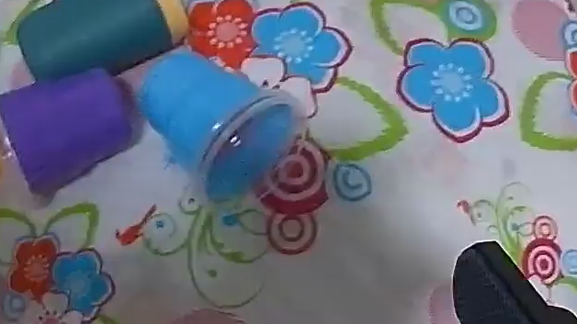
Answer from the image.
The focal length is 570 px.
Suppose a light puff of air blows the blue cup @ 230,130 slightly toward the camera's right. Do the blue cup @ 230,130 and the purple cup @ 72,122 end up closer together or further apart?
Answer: Further apart
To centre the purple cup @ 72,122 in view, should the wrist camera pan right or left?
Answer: Left
